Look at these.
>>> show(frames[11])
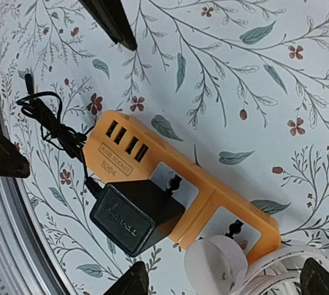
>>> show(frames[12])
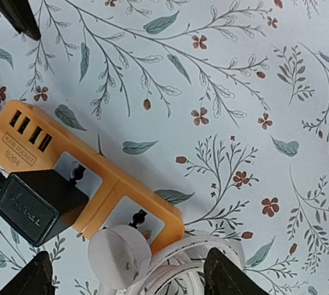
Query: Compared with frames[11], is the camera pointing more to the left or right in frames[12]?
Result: right
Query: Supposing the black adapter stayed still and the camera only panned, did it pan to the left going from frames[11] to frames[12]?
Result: no
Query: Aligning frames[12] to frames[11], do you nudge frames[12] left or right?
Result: right
